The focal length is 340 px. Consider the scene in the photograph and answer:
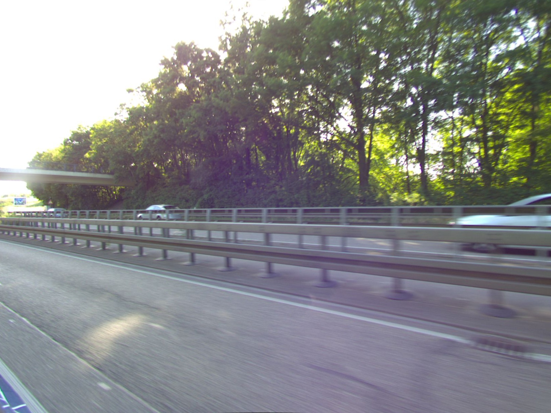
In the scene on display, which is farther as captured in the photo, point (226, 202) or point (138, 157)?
point (138, 157)

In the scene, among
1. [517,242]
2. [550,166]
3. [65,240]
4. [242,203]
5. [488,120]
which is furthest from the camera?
[242,203]

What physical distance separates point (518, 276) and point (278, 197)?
84.3 ft

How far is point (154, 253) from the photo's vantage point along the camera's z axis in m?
10.7

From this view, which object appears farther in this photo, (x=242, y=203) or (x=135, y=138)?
(x=135, y=138)

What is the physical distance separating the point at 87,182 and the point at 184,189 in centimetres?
1979

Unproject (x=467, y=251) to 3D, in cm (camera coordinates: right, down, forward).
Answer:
(471, 107, 861)

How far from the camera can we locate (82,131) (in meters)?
53.1

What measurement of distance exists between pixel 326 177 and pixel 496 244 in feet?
75.9

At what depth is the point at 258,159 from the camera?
36.9m

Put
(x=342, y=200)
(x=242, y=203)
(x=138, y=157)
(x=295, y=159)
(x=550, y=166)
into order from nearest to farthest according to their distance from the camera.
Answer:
1. (x=550, y=166)
2. (x=342, y=200)
3. (x=242, y=203)
4. (x=295, y=159)
5. (x=138, y=157)

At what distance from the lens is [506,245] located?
4597 mm

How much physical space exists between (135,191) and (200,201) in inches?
709

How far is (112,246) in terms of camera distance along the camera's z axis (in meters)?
12.7

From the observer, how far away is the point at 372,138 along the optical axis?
30.8 m

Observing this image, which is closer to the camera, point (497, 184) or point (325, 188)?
point (497, 184)

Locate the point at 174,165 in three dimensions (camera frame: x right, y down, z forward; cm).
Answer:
(-1437, -569, 4844)

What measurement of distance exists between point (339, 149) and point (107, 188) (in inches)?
1742

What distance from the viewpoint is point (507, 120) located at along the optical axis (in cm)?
1949

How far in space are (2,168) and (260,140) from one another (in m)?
31.6

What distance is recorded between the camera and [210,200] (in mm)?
34565

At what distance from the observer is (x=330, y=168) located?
2748cm

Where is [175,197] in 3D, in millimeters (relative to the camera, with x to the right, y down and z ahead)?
(-11419, -1050, 38911)
